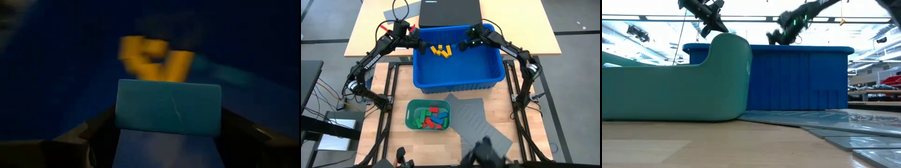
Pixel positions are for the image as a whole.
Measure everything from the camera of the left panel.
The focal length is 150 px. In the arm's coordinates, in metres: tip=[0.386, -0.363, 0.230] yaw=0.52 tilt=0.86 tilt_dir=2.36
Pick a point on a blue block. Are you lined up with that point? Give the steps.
Blue block: at (169, 114)
Spot straight below the gripper: (165, 110)
Gap right in the image ≈ 0.006 m
Gap up in the image ≈ -0.009 m
Image right, in the arm's axes = (cos(yaw), sin(yaw)) = (cos(0.52), sin(0.52)) = (0.868, 0.497)
Image up, in the arm's axes = (-sin(yaw), cos(yaw)) = (-0.497, 0.868)
Move = gap right · image right + gap up · image up = 0.006 · (0.868, 0.497) + (-0.009) · (-0.497, 0.868) = (0.010, -0.005) m
Goal = tip + move = (0.386, -0.363) + (0.010, -0.005) = (0.396, -0.368) m
Length of the move = √(0.010² + (-0.005)²) = 0.011 m
Lined up (within 0.02 m)? 0.011 < 0.02, so yes
